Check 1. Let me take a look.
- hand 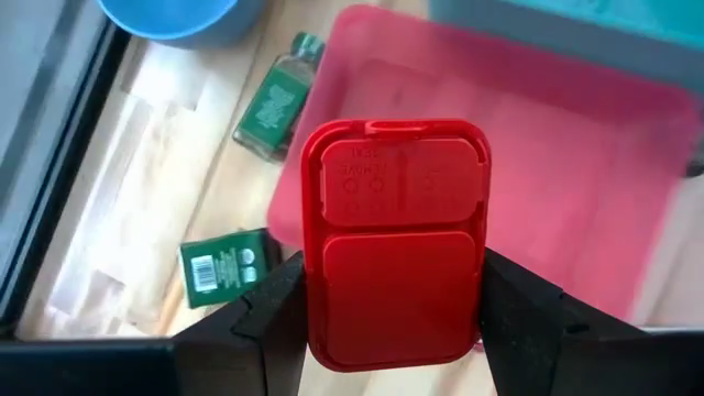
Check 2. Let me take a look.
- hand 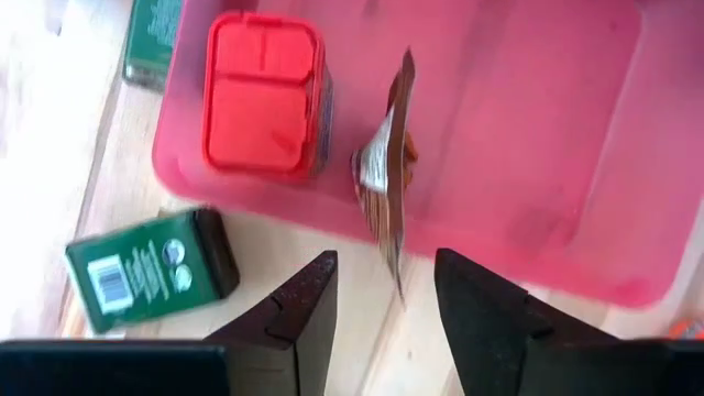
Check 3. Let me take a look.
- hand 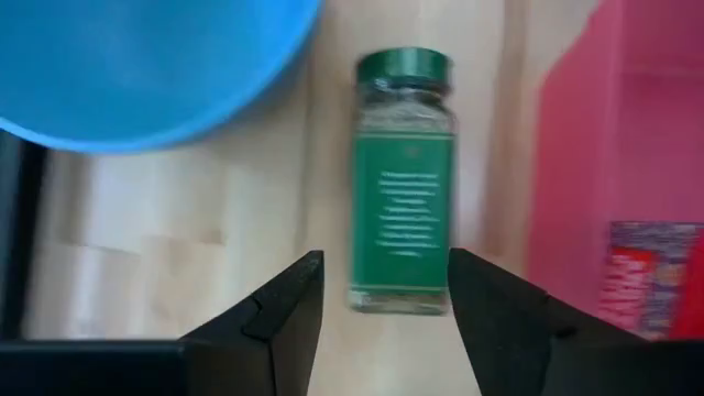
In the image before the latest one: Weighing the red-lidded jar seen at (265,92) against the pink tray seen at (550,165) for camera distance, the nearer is the red-lidded jar.
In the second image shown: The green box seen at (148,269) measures 5.4 centimeters across.
